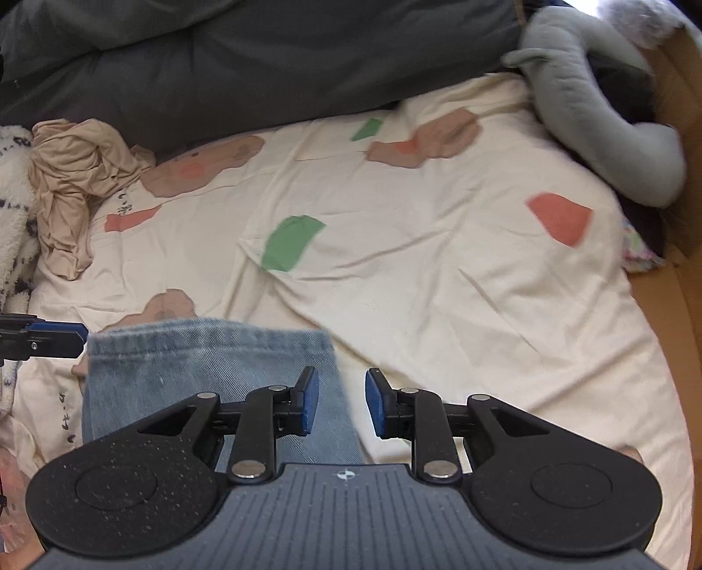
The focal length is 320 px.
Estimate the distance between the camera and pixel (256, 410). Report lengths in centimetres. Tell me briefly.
About 8.6 centimetres from the camera.
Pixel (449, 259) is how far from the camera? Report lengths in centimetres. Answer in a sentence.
The camera is 31.4 centimetres from pixel (449, 259).
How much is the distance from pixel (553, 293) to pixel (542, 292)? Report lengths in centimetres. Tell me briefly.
About 1.4 centimetres apart.
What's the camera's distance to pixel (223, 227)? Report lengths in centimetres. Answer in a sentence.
It's roughly 36.8 centimetres from the lens.
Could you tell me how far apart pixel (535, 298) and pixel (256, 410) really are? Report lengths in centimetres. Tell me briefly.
Estimated: 29.5 centimetres.
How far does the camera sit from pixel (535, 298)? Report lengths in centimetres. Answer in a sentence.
The camera is 28.9 centimetres from pixel (535, 298).
